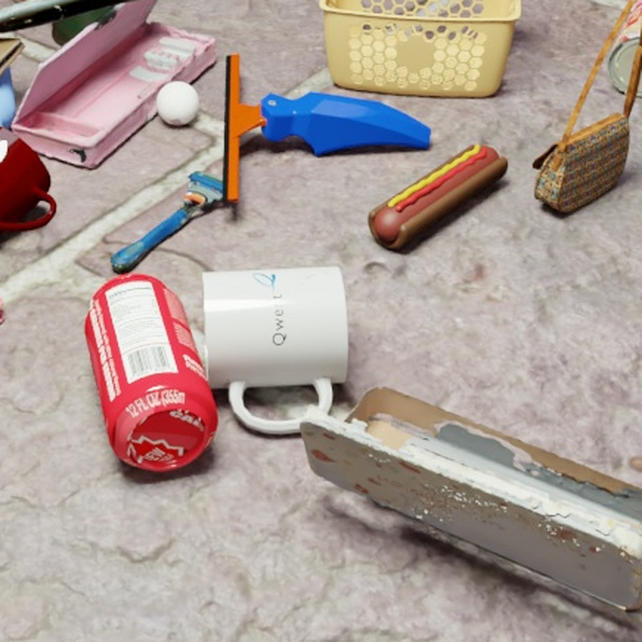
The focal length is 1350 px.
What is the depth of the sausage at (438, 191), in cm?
113.1
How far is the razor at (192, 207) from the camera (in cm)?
113.1
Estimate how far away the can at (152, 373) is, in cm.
94.1
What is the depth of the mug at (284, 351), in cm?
95.7
